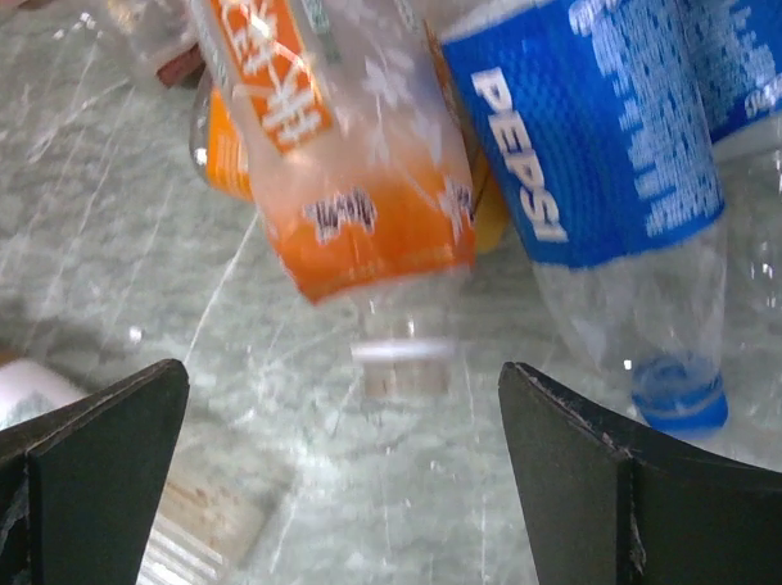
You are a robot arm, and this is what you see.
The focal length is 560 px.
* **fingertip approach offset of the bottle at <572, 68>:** 5.1 centimeters
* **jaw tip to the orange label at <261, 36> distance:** 9.1 centimeters
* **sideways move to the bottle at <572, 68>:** Right 5.7 centimeters
